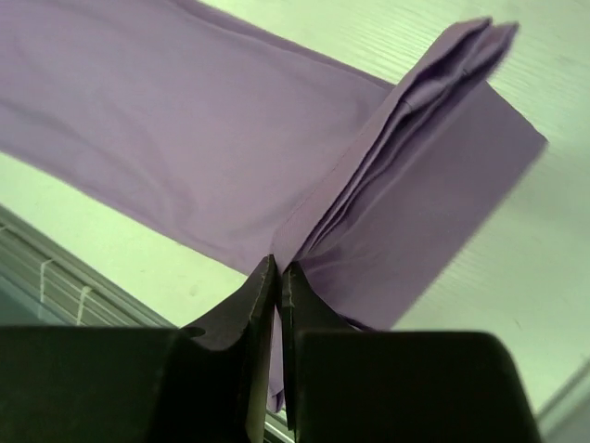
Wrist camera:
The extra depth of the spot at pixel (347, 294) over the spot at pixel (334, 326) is 207 millimetres.
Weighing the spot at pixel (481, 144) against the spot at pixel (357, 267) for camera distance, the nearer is the spot at pixel (481, 144).
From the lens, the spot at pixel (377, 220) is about 265 millimetres away.
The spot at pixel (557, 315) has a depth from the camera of 255 millimetres.
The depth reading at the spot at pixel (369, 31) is 253 millimetres.
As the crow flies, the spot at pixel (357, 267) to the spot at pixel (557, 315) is 144 millimetres.
